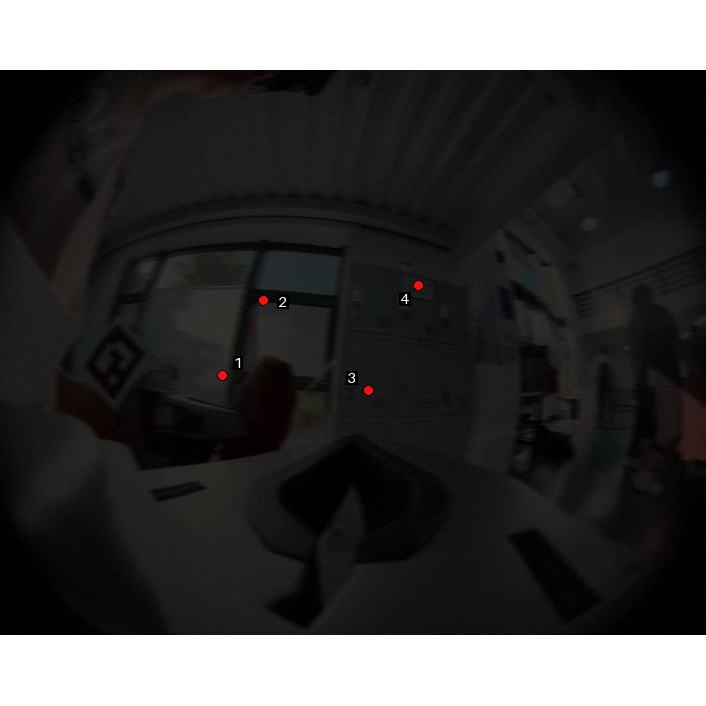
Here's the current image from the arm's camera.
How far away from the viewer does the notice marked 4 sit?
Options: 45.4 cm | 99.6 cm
99.6 cm
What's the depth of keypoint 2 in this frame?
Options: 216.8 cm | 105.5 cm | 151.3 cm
151.3 cm
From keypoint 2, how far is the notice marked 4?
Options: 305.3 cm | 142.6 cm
142.6 cm
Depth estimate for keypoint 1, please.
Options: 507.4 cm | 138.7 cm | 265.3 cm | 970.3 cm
138.7 cm
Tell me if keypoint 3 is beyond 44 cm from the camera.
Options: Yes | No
Yes
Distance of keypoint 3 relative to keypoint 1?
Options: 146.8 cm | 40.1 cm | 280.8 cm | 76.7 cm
146.8 cm
